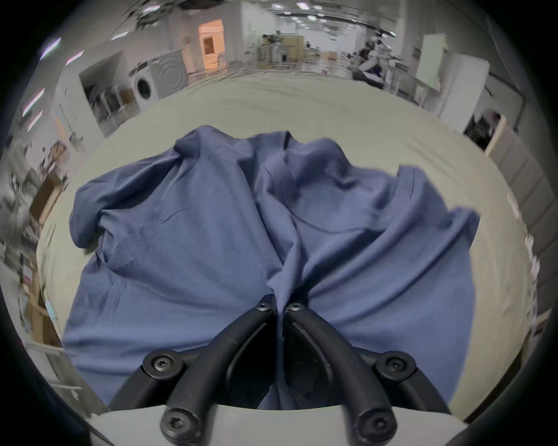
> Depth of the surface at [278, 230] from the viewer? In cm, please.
About 13.2 centimetres.
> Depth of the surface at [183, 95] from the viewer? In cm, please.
About 35.0 centimetres.
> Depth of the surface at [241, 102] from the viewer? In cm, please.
About 27.0 centimetres.
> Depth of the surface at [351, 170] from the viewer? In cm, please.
About 15.9 centimetres.
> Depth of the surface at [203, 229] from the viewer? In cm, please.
About 14.5 centimetres.
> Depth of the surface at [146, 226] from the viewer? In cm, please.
About 15.2 centimetres.
